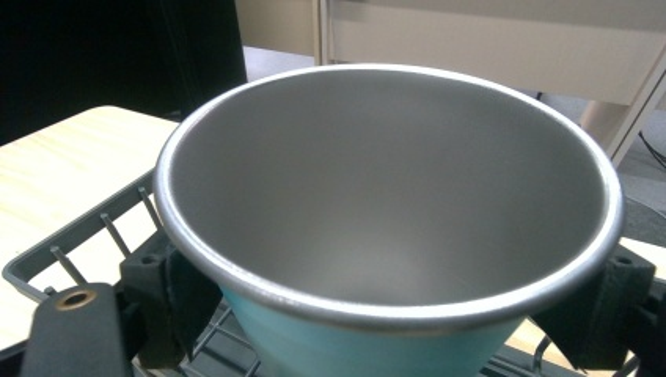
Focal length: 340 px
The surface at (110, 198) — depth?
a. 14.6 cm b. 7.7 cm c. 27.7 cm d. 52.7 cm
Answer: a.
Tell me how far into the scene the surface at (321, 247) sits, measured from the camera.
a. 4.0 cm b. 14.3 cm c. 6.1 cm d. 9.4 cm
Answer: b.
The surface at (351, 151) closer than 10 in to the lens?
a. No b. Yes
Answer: b.
